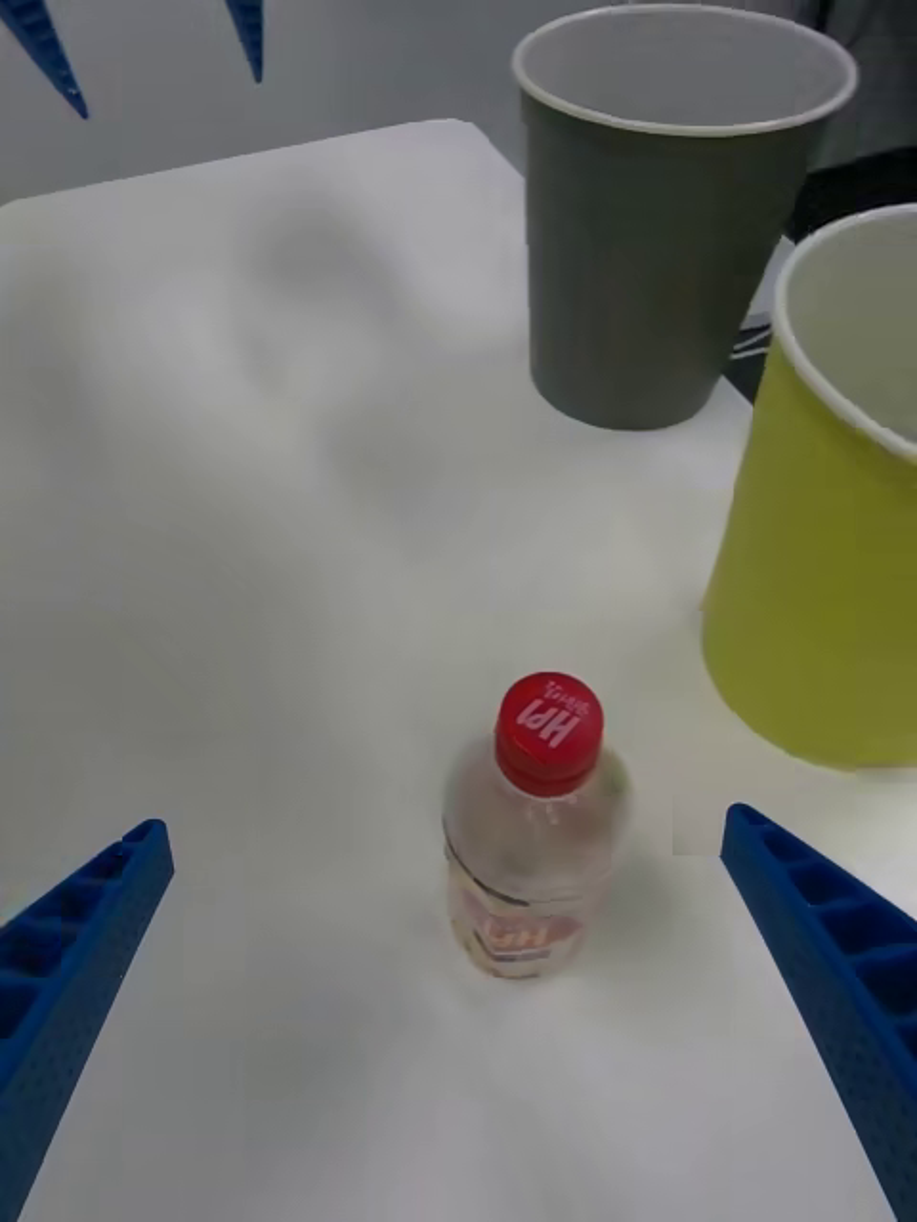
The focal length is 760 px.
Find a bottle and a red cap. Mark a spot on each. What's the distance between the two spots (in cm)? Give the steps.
Bottle: pixel (533, 829), depth ≈ 23.4 cm
Red cap: pixel (543, 736), depth ≈ 21.0 cm
Gap in the image plane ≈ 3.3 cm
Depth gap = 23.4 - 21.0 = 2.4 cm
Distance = √(gap in the image plane² + depth gap²) = √(3.3² + 2.4²) = 4.1 cm
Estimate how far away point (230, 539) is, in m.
0.54
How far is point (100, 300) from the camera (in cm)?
73.4
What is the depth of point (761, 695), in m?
0.42
